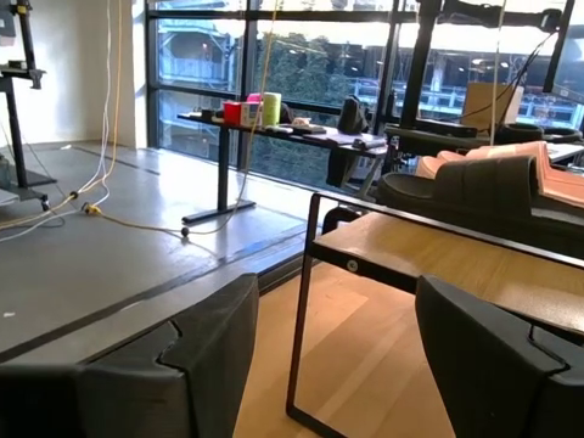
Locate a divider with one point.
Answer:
[299, 303]

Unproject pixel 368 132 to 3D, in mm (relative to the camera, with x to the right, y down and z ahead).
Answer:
(586, -667, 3019)

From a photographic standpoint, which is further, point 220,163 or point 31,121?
point 31,121

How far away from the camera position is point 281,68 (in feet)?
12.55

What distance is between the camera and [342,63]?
3.50 meters

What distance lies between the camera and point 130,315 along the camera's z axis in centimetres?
183.8

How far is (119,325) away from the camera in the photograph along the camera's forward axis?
5.780 feet

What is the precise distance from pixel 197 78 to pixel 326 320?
15.153 feet

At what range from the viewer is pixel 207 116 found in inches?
106.43

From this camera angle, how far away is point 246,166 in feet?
12.09

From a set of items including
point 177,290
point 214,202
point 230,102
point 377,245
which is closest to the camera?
point 377,245

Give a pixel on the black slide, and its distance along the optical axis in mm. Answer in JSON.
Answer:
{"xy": [483, 189], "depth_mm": 289}

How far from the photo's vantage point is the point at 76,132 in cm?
473.0

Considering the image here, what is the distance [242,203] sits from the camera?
3.46 metres

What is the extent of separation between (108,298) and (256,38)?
10.037 feet

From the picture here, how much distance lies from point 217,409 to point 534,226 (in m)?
0.28

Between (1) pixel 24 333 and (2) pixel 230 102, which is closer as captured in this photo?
(1) pixel 24 333

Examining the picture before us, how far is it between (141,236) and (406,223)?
2607mm

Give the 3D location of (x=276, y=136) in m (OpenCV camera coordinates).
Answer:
(-0.087, -0.478, 2.311)
